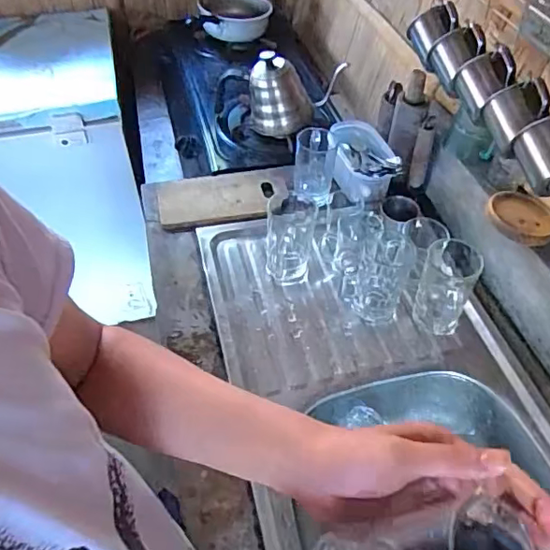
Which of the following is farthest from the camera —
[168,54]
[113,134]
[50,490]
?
[168,54]

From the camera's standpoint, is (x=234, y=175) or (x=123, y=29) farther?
(x=123, y=29)

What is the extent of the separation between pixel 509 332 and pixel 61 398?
2.226 feet

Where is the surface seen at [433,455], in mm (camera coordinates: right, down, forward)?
(95, 107, 321)

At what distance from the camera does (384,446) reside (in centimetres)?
33.4

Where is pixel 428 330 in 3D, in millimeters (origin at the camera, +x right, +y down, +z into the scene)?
(228, 81, 777)

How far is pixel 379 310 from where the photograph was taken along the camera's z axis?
78.3cm

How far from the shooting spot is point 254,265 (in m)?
0.852

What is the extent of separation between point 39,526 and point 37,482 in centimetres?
2.1

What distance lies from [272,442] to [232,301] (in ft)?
1.457

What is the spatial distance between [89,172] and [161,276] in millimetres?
510

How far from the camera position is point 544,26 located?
1.659ft

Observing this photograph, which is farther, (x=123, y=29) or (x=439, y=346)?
(x=123, y=29)

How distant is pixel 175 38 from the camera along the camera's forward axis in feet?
4.512

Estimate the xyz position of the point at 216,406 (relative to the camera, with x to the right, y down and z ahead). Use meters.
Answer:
(-0.043, 0.097, 0.405)

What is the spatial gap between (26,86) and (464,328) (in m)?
1.120

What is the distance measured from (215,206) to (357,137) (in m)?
0.305

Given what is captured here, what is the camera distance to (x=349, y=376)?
0.725m

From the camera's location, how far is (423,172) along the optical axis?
93.0cm

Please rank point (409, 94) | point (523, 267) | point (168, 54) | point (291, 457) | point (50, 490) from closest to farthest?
point (50, 490), point (291, 457), point (523, 267), point (409, 94), point (168, 54)

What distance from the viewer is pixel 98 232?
1.253 m

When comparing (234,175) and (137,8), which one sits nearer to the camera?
(234,175)

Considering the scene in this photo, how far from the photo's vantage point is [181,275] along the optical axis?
2.684 feet
